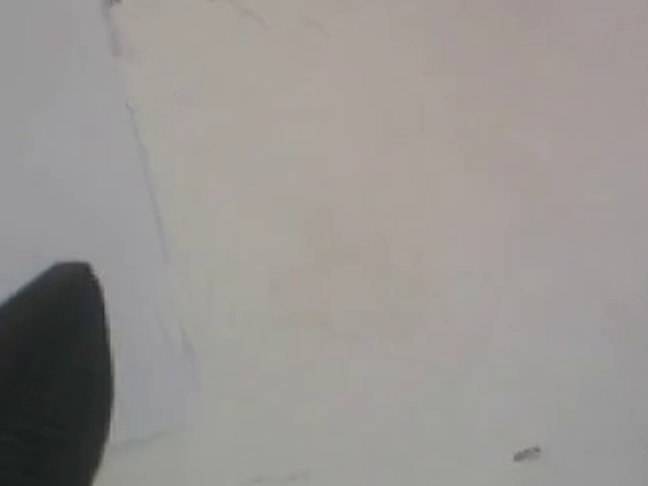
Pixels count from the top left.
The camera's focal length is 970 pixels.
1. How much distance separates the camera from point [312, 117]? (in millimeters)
276mm
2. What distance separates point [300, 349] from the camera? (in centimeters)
26.9cm
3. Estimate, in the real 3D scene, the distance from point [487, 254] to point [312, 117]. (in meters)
0.063m
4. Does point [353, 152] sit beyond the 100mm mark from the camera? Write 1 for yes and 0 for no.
1
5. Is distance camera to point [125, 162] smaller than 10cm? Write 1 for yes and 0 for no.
0
